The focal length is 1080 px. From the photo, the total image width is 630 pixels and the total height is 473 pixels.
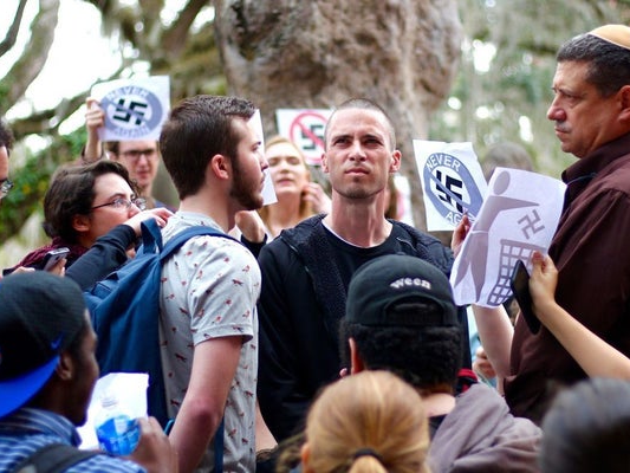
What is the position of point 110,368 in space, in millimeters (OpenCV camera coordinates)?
(-714, 461, 3805)

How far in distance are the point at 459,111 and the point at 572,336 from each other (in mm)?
12276

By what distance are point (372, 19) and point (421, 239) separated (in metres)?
3.64

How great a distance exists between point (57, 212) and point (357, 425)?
9.24 ft

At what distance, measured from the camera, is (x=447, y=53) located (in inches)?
341

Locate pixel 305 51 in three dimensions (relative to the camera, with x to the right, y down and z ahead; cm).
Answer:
(-7, -133, 776)

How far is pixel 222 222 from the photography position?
4062 mm

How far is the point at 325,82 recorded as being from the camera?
7892mm

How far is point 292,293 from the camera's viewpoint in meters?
4.41

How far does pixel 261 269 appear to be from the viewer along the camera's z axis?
14.8ft

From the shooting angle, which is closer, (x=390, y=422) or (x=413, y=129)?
(x=390, y=422)

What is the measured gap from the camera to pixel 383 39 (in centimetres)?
802

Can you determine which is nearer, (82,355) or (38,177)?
(82,355)

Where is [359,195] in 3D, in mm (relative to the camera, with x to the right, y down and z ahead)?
(190, -172, 4567)

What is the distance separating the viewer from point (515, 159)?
683 cm

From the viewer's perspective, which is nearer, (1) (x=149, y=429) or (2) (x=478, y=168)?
(1) (x=149, y=429)

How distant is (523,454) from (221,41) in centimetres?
572

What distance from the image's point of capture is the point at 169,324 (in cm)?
379

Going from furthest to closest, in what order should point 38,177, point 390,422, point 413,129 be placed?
point 38,177
point 413,129
point 390,422

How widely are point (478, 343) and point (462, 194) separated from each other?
5.57ft

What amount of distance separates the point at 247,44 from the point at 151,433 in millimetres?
5181

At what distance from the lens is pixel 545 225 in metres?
3.85

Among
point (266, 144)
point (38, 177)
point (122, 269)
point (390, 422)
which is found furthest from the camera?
point (38, 177)
